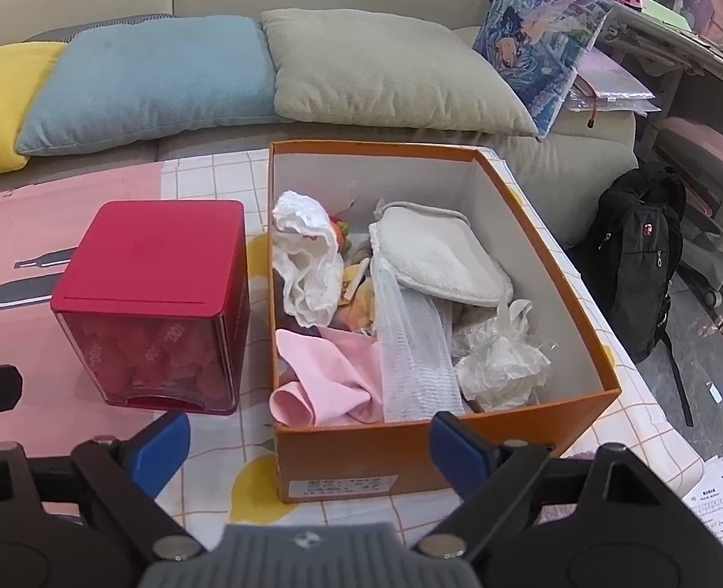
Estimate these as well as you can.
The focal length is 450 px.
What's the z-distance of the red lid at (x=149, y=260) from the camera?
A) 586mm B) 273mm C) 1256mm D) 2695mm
B
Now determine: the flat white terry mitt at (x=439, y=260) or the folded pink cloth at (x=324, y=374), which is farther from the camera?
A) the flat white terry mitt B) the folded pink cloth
A
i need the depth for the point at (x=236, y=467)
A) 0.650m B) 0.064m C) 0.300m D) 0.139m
C
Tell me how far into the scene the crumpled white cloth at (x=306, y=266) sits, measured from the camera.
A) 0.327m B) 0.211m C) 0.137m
A
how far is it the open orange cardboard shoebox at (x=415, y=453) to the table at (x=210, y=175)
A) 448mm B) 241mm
A
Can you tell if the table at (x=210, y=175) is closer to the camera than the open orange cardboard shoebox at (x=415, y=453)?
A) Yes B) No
B
